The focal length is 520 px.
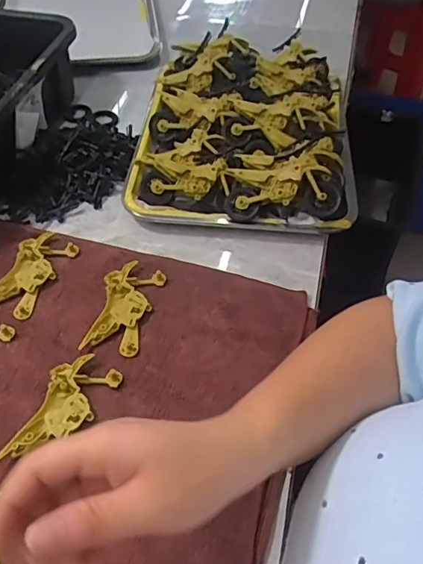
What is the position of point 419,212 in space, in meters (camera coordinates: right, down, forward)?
(0.630, -0.211, 1.572)

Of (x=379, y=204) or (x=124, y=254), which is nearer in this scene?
(x=124, y=254)

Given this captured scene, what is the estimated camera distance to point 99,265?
0.537m

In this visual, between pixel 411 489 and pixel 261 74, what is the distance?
0.595 metres

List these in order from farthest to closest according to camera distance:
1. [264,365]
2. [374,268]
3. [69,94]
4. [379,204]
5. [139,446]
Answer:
[379,204] > [374,268] > [69,94] > [264,365] > [139,446]

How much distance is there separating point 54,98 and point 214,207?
279 millimetres

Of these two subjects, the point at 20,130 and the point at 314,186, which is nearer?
the point at 314,186

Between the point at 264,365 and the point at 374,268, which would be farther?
the point at 374,268

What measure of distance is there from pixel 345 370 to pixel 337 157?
33.7 cm

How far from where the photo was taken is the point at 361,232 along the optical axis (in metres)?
1.051

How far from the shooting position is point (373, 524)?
26.0 centimetres

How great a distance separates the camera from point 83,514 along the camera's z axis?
24.0cm

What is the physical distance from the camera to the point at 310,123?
0.619 meters

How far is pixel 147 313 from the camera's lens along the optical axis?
494 mm

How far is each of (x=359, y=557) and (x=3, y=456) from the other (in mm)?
272

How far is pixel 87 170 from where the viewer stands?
23.89 inches

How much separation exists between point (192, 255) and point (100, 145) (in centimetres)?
19.1

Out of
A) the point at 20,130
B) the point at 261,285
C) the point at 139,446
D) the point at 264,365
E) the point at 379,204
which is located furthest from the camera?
the point at 379,204

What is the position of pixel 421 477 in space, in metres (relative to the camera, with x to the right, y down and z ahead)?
(0.103, 0.095, 0.254)

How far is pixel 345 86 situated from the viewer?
78.7 centimetres

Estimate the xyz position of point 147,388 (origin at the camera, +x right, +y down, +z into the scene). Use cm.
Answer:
(-5.5, 9.1, 44.7)

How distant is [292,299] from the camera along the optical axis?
0.511 metres

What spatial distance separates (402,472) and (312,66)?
0.595m
